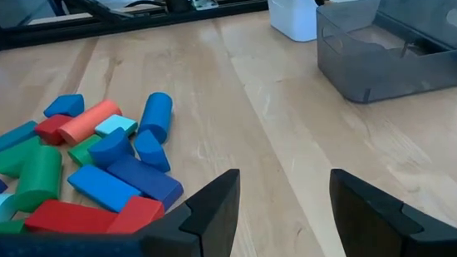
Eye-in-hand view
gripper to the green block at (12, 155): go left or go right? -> left
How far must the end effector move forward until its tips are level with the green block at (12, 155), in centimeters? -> about 14.8 centimeters
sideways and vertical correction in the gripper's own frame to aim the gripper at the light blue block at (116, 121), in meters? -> 0.174 meters left; 0.042 meters down
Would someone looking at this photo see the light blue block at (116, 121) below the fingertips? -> no
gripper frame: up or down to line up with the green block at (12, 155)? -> down
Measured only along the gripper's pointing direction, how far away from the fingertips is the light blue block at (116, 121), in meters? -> about 0.196 meters
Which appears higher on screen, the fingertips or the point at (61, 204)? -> the fingertips
